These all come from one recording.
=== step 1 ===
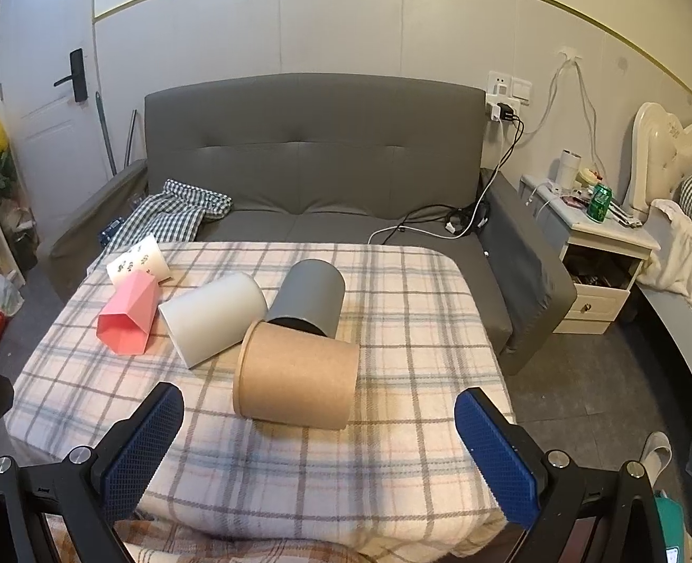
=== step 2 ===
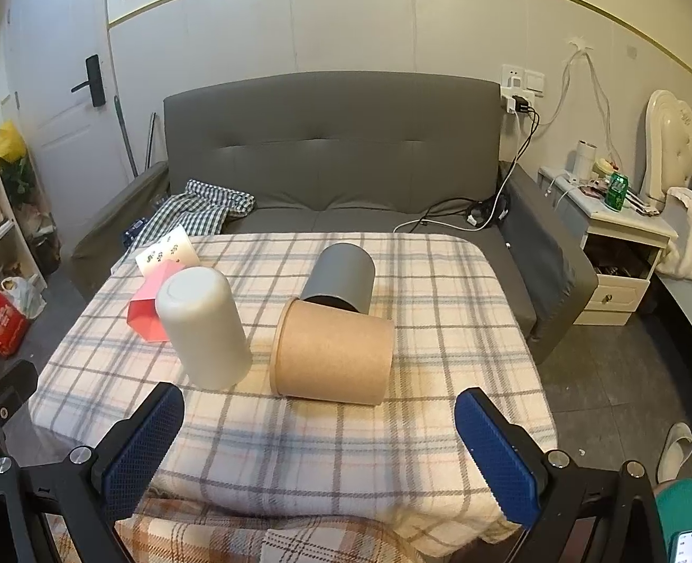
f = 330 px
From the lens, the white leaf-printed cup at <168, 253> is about 15.4 inches away.
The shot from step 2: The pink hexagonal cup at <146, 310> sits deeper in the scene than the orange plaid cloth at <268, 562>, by 6.4 inches.
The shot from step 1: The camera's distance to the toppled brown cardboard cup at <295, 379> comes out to 8.9 inches.
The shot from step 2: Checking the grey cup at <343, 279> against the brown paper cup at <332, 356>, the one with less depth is the brown paper cup.
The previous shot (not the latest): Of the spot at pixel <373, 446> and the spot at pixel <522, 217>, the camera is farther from the spot at pixel <522, 217>.
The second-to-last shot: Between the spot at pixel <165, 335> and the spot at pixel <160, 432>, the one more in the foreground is the spot at pixel <160, 432>.
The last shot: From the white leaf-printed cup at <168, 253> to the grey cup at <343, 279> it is 9.9 inches.
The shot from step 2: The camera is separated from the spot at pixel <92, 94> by 36.6 inches.
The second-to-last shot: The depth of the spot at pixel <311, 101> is 34.5 inches.
